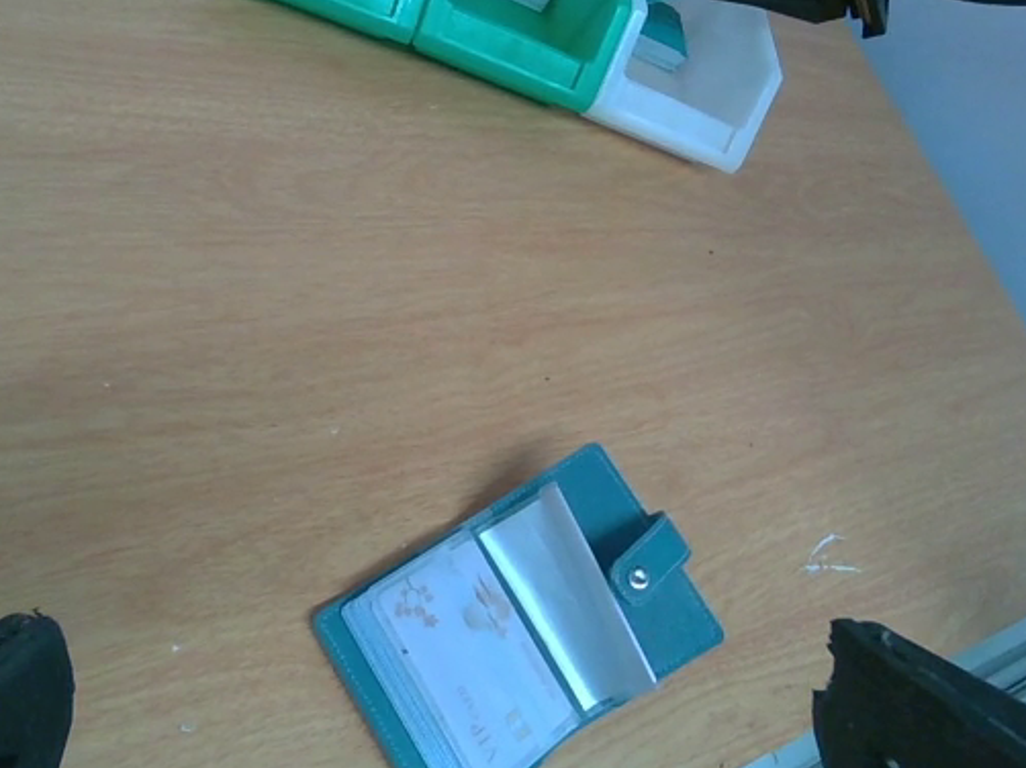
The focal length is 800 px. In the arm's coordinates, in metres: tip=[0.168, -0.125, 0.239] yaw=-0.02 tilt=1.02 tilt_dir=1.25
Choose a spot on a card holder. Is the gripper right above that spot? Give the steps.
Card holder: pixel (636, 544)
Where the gripper would land: (160, 755)
Offset right in the picture ≈ 0.169 m
Offset up in the picture ≈ 0.083 m
Picture right, in the arm's axes = (cos(yaw), sin(yaw)) = (cos(-0.02), sin(-0.02)) = (1.000, -0.020)
Picture up, in the arm's axes = (-sin(yaw), cos(yaw)) = (0.020, 1.000)
Move = offset right · picture right + offset up · picture up = 0.169 · (1.000, -0.020) + 0.083 · (0.020, 1.000) = (0.171, 0.080) m
Target = tip + move = (0.168, -0.125) + (0.171, 0.080) = (0.339, -0.045) m
Distance to move = √(0.171² + 0.080²) = 0.189 m
Lined up (within 0.02 m)? 0.189 ≥ 0.02, so no
